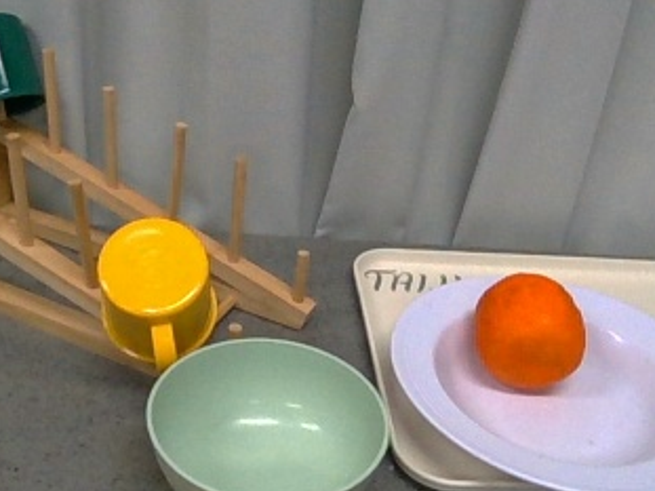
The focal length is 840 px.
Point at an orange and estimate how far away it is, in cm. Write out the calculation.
Pixel: (527, 319)
Edge pixels: (529, 272), (529, 388)
Size in pixels = 388 - 272 = 116 px
True size: about 8.0 cm
Depth = focal length * true size / size in pixels = 840 * 8.0 / 116 = 57.9 cm
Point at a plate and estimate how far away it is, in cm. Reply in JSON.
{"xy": [611, 435], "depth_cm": 55.7}
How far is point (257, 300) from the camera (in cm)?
64.4
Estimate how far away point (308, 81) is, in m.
0.684
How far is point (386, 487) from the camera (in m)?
0.506
